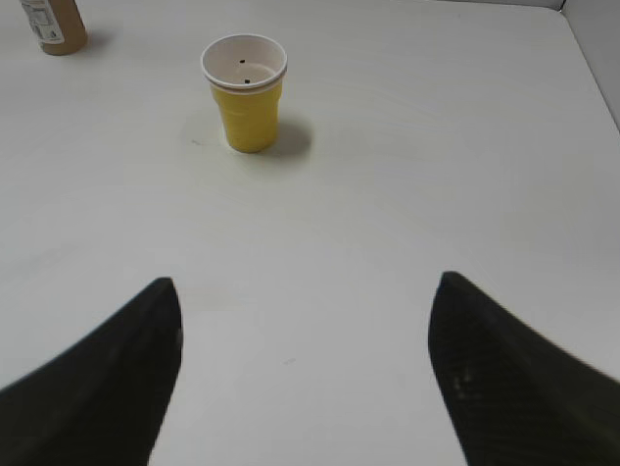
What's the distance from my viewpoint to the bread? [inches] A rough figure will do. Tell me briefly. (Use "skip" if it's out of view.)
skip

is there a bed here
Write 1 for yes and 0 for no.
0

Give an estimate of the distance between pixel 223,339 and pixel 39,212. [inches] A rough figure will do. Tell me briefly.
The direct distance between pixel 223,339 and pixel 39,212 works out to 8 inches.

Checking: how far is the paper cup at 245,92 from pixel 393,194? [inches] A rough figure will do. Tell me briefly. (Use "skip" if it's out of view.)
The segment joining the paper cup at 245,92 and pixel 393,194 has a length of 6 inches.

